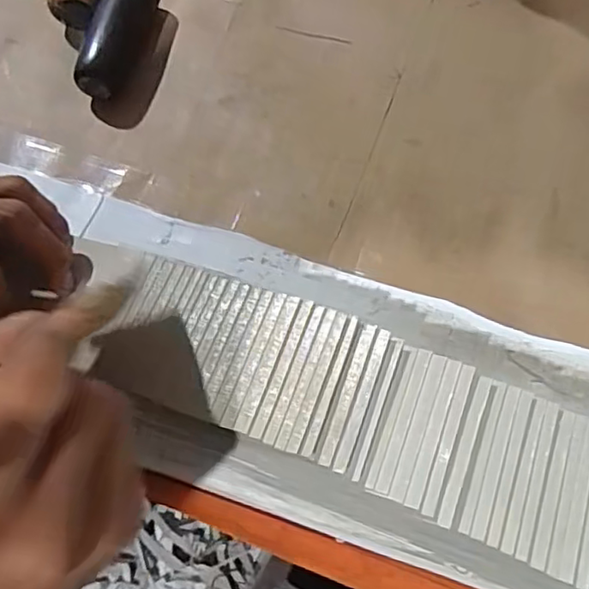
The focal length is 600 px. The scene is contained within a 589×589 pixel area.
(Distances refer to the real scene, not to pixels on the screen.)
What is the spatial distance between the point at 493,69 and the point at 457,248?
0.516ft

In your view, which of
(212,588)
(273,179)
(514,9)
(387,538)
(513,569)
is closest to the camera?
(513,569)

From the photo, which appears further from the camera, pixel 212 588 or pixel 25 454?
pixel 212 588

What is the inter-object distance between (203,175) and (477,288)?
0.20 m

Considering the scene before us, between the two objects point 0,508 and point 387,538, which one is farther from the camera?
point 387,538

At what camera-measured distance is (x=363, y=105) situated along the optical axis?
434 mm

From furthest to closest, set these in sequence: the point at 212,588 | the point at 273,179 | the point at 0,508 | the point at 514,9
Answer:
the point at 212,588 → the point at 514,9 → the point at 273,179 → the point at 0,508

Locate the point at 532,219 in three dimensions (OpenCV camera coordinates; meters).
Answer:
(0.160, -0.051, 0.389)

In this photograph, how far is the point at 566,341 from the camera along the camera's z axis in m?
0.35

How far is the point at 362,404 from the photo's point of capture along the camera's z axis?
29.9 cm

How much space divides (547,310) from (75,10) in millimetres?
393

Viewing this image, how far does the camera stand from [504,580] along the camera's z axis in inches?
11.57

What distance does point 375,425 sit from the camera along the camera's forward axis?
29.6 centimetres

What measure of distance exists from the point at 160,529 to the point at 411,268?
774 millimetres

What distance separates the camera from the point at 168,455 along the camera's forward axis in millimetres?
332

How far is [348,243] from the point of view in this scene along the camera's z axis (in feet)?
1.26

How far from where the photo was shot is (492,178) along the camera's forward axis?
1.339 feet

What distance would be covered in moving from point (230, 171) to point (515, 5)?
0.28m

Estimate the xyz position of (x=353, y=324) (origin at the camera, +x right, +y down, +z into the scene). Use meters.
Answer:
(0.032, 0.015, 0.309)

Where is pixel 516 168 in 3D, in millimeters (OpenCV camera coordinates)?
(156, -88, 408)

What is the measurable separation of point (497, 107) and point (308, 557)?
32.8cm

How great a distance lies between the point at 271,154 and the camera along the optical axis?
41.3 centimetres

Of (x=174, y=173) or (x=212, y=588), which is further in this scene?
(x=212, y=588)
